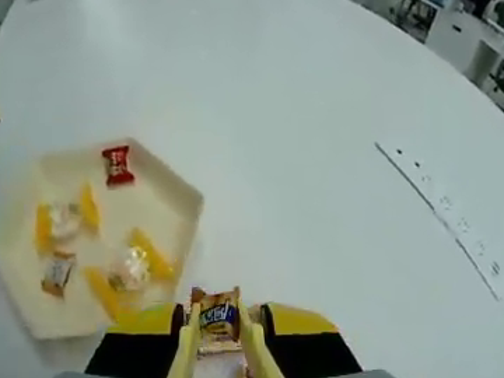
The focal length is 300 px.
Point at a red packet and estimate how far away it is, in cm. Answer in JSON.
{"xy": [119, 165], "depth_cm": 30.1}
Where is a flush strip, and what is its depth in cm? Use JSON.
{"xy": [443, 216], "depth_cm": 31.5}
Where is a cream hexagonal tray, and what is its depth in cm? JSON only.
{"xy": [164, 195], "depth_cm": 29.5}
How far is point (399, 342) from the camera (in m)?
0.216
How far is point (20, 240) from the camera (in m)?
0.245
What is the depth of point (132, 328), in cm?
8.3
